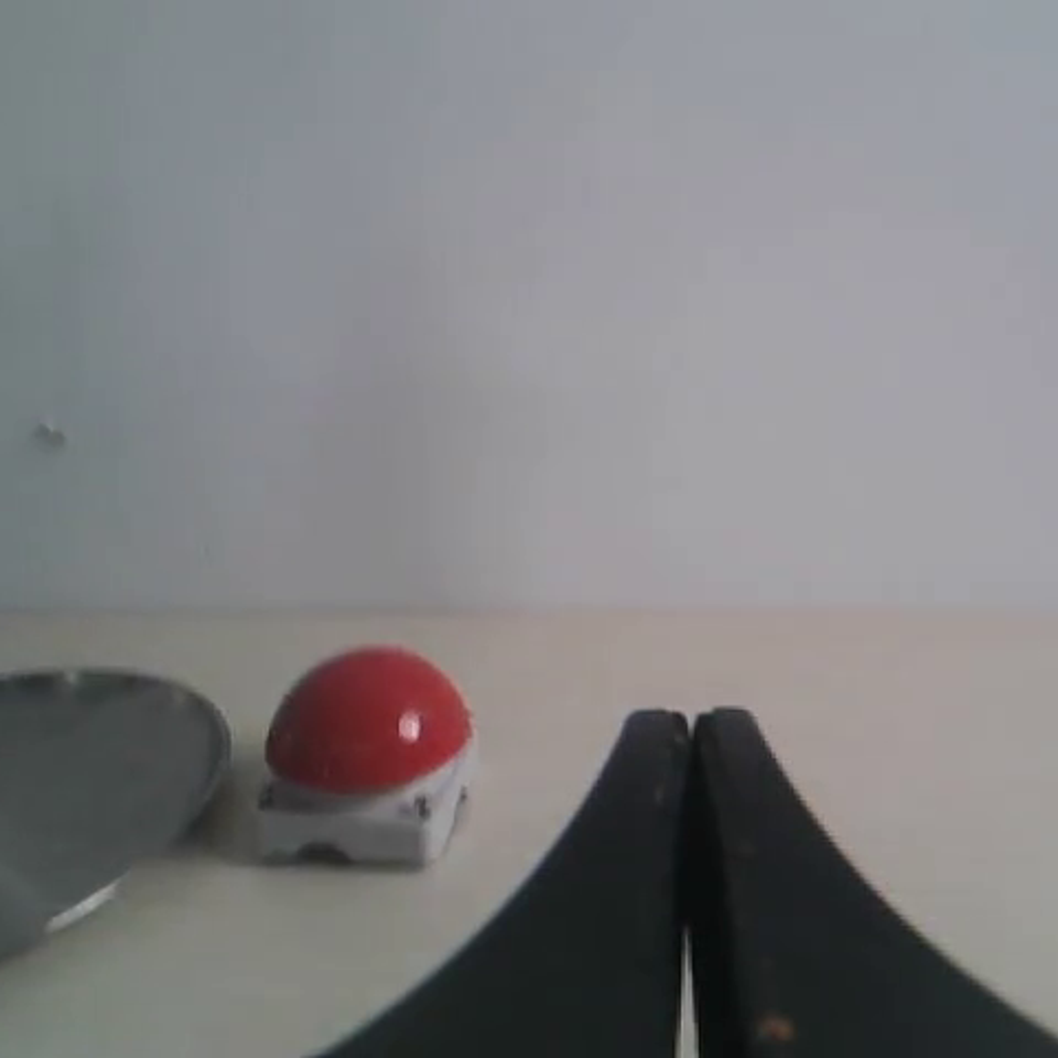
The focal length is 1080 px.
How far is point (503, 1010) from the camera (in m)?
0.07
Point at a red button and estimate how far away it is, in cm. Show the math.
Position in the image: (371, 721)
Opposite edges: (274, 720), (468, 720)
Size in pixels = 468 − 274 = 194 px
Real size ≈ 8.6 cm
Depth = focal length × real size ÷ size in pixels = 1080 × 8.6 ÷ 194 = 47.9 cm
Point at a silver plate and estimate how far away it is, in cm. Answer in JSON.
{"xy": [102, 759], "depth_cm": 56.3}
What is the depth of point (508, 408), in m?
0.66
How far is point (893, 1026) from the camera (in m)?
0.06
